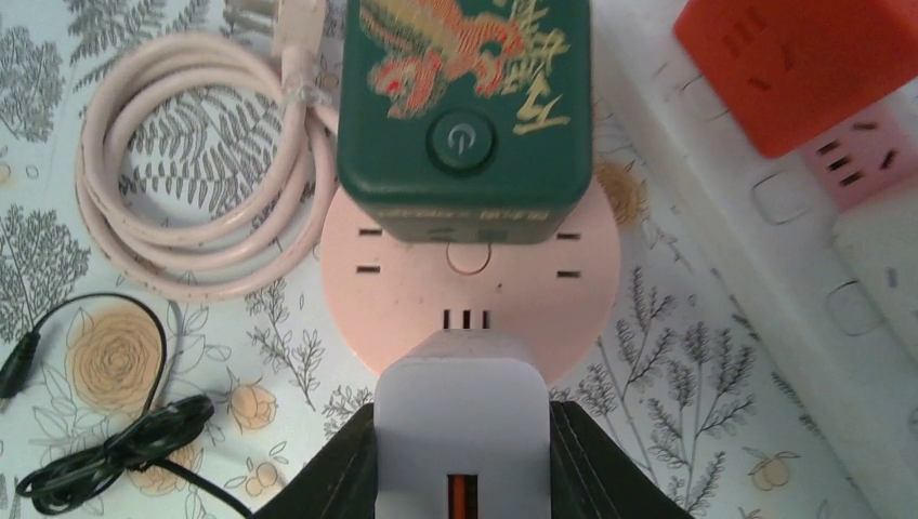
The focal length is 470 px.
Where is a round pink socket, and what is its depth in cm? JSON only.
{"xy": [471, 276], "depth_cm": 15.4}
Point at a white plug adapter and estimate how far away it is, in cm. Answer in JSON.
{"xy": [462, 422], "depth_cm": 8.1}
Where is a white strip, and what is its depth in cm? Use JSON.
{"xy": [779, 205], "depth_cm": 15.3}
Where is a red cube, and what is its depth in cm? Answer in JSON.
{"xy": [807, 60], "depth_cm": 12.1}
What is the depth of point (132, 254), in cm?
18.7
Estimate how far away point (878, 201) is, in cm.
13.2
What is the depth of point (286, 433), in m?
0.176
